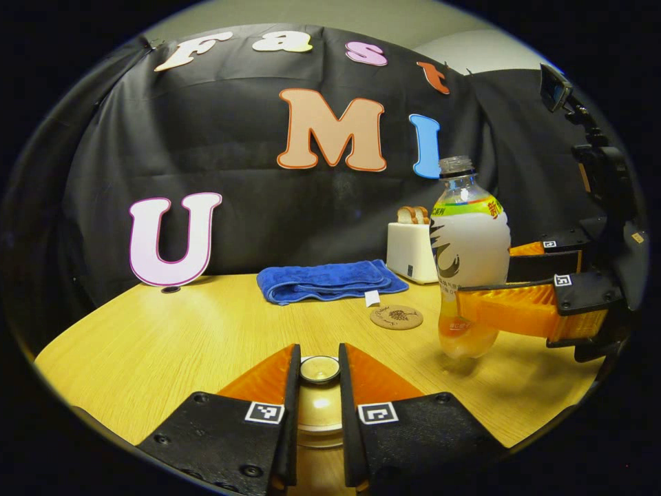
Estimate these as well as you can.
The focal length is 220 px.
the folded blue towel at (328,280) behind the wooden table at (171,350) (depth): 29.5 cm
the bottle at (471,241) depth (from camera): 12.1 cm
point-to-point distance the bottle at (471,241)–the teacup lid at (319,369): 13.4 cm
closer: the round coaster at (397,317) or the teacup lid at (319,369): the teacup lid
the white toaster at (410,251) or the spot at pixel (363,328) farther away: the white toaster at (410,251)
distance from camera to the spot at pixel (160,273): 47.0 cm
